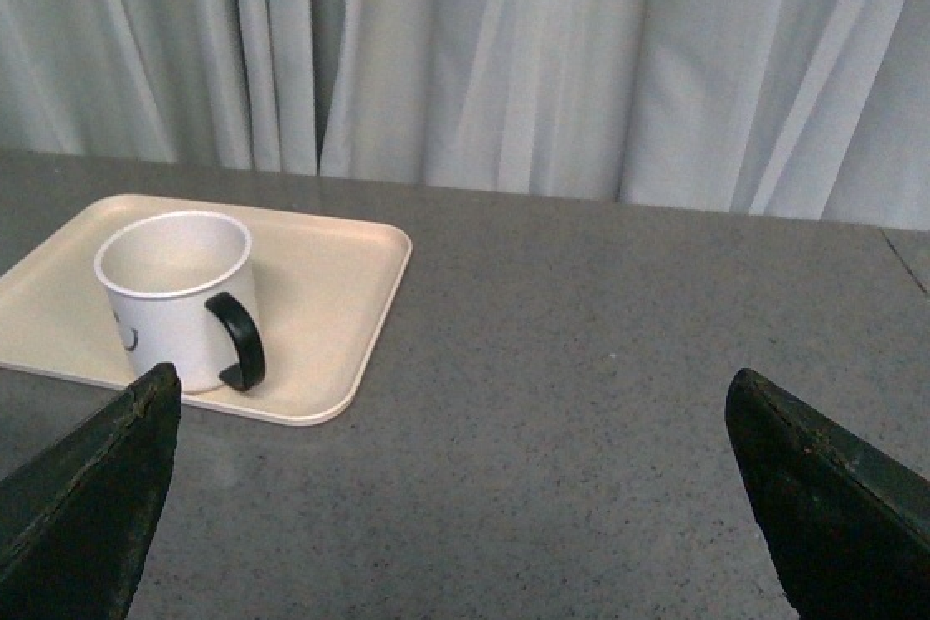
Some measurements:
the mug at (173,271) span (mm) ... 120
